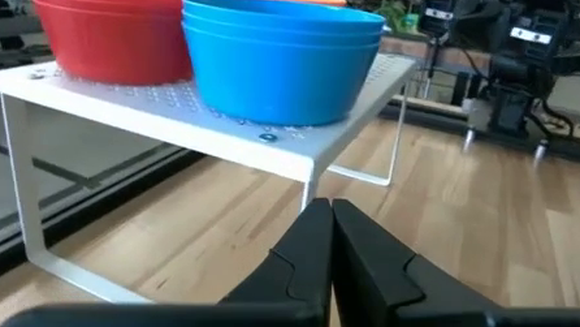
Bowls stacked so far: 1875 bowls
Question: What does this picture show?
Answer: A closed black gripper points toward a white metal rack holding stacks of red and blue bowls on a wood-patterned surface, with black robotic equipment in the background.

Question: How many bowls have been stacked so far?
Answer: So far, 1875 bowls have been stacked.

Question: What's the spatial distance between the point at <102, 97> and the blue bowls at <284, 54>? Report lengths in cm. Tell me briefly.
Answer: 12.7 centimetres

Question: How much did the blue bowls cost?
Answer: Can't tell from the photo.

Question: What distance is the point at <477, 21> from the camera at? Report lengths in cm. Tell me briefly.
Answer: 50.8 centimetres from the camera.

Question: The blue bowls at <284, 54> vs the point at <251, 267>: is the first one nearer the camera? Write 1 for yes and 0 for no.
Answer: 1

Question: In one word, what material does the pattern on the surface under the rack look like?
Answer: Wood

